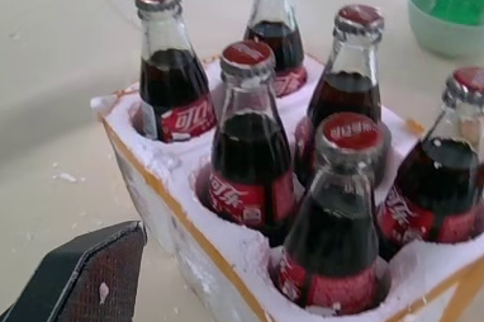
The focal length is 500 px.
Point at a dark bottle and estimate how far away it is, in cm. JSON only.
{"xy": [433, 204], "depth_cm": 26.4}
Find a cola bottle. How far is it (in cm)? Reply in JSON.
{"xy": [178, 113], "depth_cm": 32.6}
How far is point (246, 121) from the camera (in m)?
0.265
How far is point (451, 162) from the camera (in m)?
0.253
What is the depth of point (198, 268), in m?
0.315
